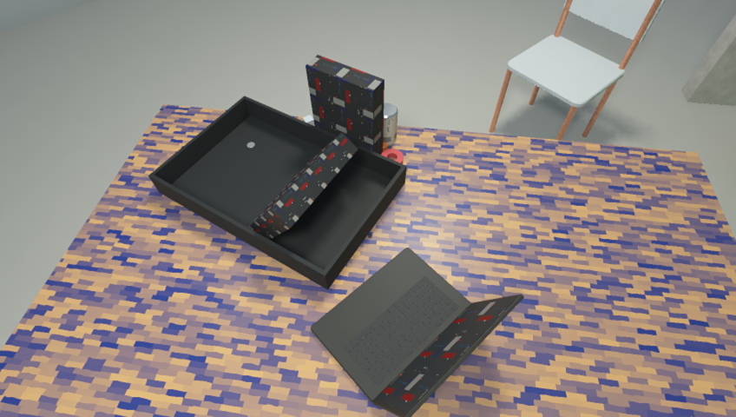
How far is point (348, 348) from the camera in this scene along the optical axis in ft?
3.07

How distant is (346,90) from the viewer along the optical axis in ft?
3.64

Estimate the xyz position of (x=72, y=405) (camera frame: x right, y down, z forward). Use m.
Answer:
(-0.624, 0.415, 0.886)

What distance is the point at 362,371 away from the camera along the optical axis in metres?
0.91

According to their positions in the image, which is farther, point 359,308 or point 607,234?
point 607,234

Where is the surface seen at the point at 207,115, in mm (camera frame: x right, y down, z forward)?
(-543, -314, 1423)

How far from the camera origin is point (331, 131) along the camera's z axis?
1272 millimetres

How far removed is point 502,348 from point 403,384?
0.865 ft

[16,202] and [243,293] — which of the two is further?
[16,202]

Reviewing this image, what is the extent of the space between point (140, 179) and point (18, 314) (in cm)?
117.5

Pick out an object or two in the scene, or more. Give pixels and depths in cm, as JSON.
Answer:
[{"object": "box", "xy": [304, 188], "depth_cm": 99.5}, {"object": "laptop", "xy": [406, 332], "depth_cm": 95.7}]

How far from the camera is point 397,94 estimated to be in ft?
8.88

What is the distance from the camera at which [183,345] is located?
95.9 cm

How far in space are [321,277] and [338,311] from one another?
0.09 metres

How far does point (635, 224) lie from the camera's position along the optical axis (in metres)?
1.14

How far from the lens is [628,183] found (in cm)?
122.4

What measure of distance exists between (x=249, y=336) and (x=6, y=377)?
0.53 metres

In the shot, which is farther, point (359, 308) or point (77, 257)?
point (77, 257)
